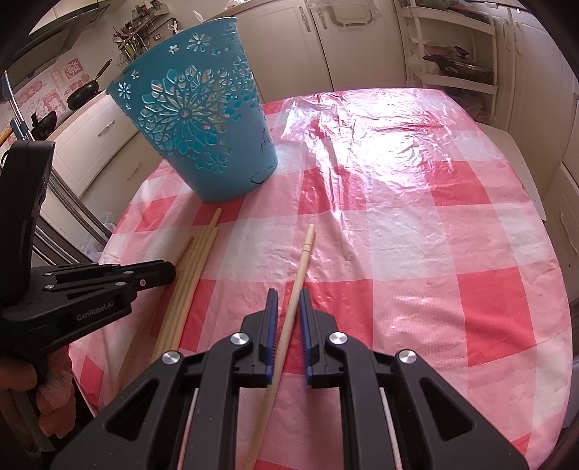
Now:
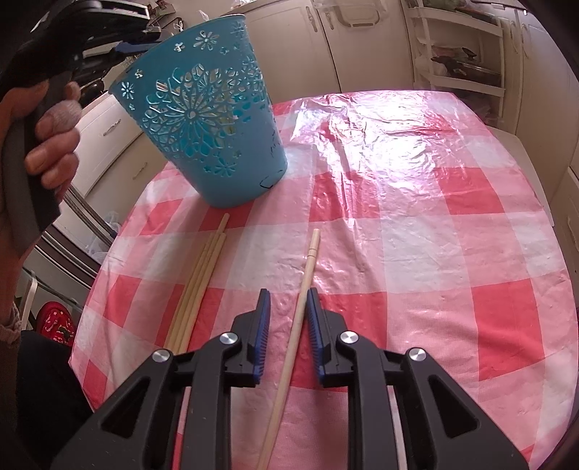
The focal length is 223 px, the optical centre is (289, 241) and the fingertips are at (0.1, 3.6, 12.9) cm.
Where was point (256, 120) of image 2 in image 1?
[246, 118]
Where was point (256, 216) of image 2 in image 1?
[247, 210]
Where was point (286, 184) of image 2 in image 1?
[276, 179]
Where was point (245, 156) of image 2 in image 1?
[236, 152]
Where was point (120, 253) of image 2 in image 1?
[116, 250]
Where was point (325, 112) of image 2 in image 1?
[316, 110]
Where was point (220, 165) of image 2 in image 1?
[212, 161]
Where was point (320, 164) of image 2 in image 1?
[309, 160]
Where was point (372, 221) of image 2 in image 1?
[359, 212]
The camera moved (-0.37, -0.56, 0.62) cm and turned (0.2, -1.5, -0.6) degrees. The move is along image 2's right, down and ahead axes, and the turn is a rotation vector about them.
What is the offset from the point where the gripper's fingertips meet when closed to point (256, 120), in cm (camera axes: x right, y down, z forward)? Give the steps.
Same point in image 1: (246, 118)
Lens distortion: too large to triangulate
Depth by eye ~ 15.6 cm
Right of the camera ~ -2.6 cm
Down from the camera ~ -9.5 cm
From the fingertips = (right, down, depth) - fingertips = (-2.6, -9.5, 15.6) - (0.1, 3.6, 12.9) = (-2.7, -13.1, 2.7) cm
Between the fingers? no
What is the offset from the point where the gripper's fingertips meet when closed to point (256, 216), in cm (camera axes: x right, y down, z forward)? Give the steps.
Same point in image 1: (247, 210)
Lens distortion: small
Without the rotation = (247, 210) rotated by (-0.2, 1.5, 0.6) degrees = (253, 211)
Disparity in y = 211 - 216 = -5 px, too small to triangulate
Depth by eye ~ 18.9 cm
Right of the camera = (x - centre x) * depth / focal length = (256 - 289) * 18.9 / 223 = -2.8 cm
Down from the camera = (y - centre y) * depth / focal length = (216 - 241) * 18.9 / 223 = -2.1 cm
From the fingertips = (right, down, depth) - fingertips = (-2.8, -2.1, 18.9) - (0.1, 3.6, 12.9) = (-2.9, -5.7, 6.0) cm
Between the fingers? no
